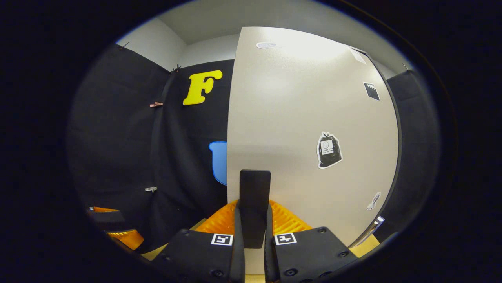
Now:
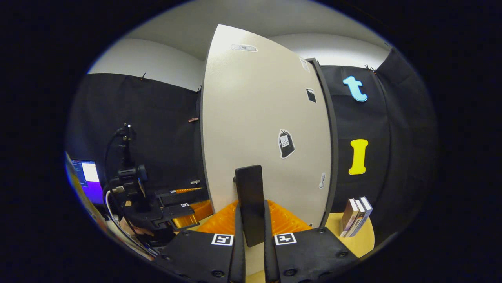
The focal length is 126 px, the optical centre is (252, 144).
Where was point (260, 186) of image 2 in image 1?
moved
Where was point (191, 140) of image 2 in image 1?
[149, 131]
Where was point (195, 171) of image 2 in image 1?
[151, 174]
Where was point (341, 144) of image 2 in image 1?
hidden
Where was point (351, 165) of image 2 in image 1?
hidden
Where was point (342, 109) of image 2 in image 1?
hidden
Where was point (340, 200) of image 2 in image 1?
hidden
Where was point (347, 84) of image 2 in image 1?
hidden
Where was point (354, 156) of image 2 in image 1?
hidden
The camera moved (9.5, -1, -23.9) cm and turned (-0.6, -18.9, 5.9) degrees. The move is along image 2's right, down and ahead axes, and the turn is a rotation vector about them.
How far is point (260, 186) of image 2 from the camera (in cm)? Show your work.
Match in image 1: it moved, so can't triangulate
Depth ≈ 13.1 cm
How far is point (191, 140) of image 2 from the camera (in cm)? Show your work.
Match in image 1: (149, 131)
Lens distortion: too large to triangulate
Depth ≈ 119.6 cm
